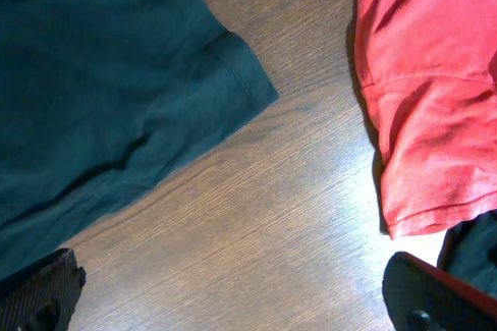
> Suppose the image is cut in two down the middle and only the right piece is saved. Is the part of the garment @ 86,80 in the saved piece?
No
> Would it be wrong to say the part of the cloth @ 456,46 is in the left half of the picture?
Yes
